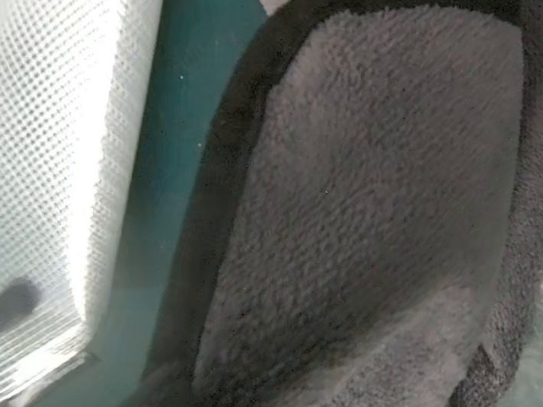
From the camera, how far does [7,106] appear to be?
0.247 metres

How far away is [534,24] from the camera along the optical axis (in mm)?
129

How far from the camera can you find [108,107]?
22.3 centimetres

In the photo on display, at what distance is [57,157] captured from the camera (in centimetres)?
24.1

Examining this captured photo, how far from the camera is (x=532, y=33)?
0.130 metres

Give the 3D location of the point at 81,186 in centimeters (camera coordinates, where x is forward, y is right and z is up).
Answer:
(24.0, -7.2, 0.9)

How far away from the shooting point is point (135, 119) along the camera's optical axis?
23.2 cm

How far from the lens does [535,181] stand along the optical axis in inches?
5.55

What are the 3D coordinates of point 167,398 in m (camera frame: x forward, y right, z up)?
(0.098, -0.015, -0.029)

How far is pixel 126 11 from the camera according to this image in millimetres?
208

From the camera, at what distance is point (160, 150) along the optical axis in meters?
0.242

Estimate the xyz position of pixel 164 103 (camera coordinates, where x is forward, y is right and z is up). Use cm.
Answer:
(23.4, -4.2, 4.1)
